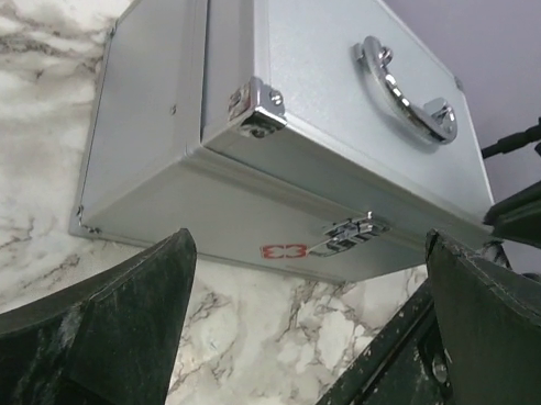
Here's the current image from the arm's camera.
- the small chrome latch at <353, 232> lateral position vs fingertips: right: 2.3 centimetres
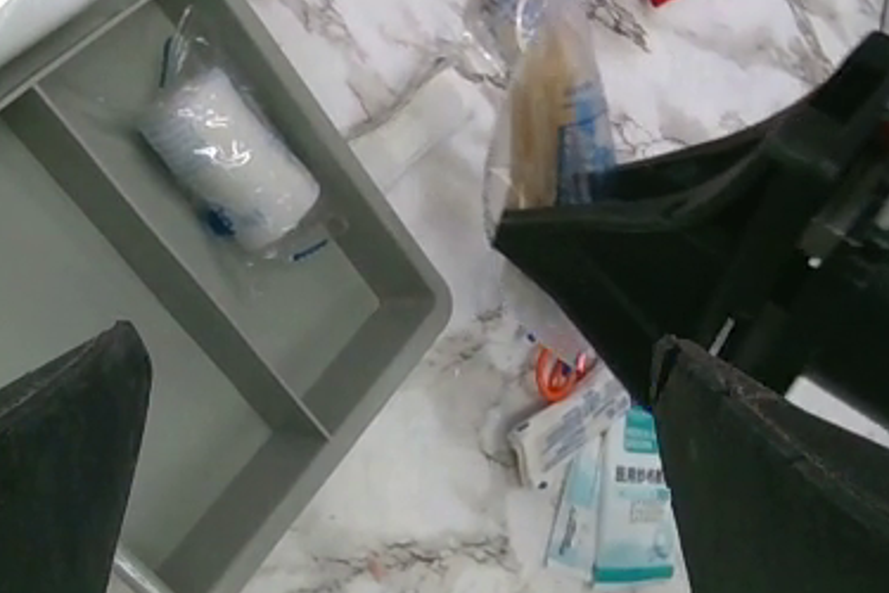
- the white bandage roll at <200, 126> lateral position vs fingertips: left: 6.3 centimetres
